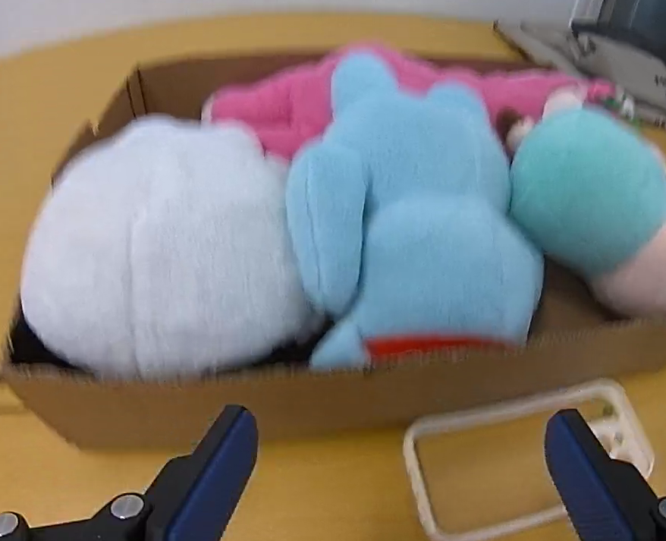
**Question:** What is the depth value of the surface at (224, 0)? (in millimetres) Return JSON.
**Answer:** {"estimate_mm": 743}

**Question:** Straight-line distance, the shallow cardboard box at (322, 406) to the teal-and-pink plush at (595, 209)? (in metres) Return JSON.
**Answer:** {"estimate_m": 0.182}

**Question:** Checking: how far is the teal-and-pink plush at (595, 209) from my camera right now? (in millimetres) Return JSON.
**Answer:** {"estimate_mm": 230}

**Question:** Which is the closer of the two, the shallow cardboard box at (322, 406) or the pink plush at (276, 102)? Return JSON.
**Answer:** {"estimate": "shallow cardboard box"}

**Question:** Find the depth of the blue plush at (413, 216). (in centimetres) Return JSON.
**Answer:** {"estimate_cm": 21.2}

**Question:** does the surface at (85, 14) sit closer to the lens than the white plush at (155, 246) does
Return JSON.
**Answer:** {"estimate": false}

